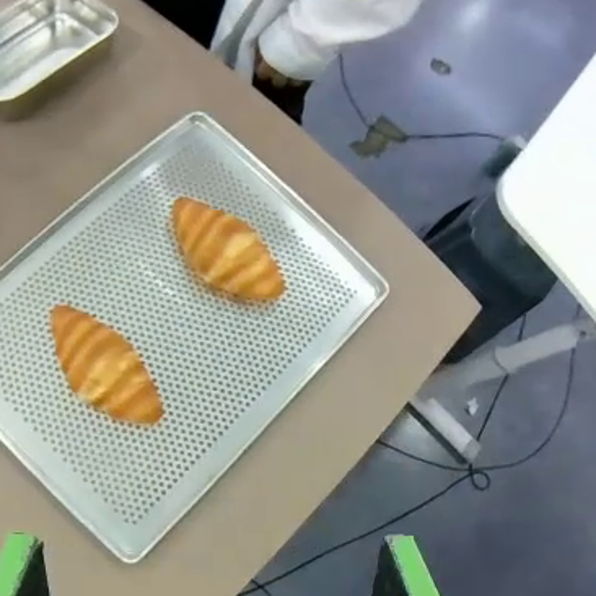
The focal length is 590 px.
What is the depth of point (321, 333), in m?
0.624
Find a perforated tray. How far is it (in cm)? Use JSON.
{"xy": [245, 368], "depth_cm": 60.5}
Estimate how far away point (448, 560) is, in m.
1.505
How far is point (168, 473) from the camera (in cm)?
57.4
